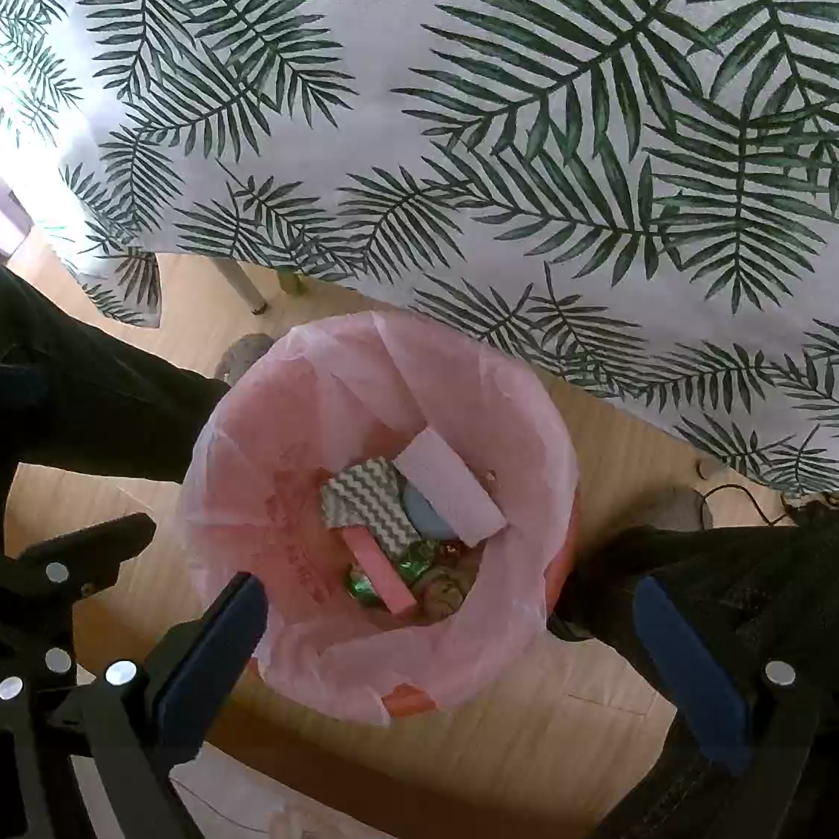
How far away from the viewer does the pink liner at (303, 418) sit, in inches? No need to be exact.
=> 16 inches
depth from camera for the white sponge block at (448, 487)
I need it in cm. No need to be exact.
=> 48 centimeters
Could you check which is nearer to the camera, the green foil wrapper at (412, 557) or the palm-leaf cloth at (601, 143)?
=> The palm-leaf cloth
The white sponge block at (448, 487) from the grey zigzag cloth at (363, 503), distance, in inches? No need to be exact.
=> 4 inches
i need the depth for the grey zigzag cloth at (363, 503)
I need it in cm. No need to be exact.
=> 51 centimeters
